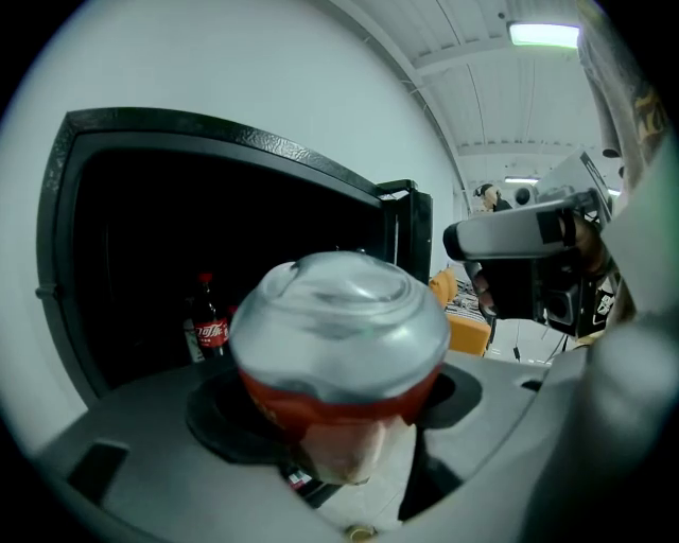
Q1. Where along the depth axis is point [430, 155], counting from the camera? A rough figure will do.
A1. 64 in.

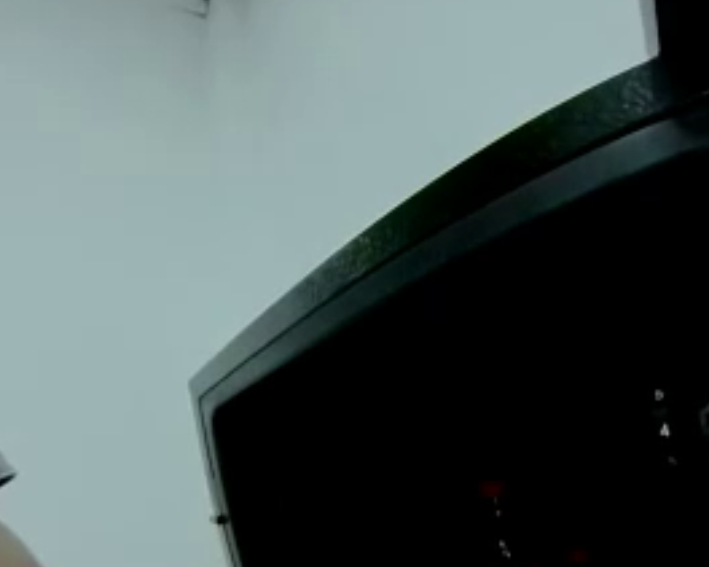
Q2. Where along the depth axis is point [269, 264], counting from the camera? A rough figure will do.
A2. 38 in.

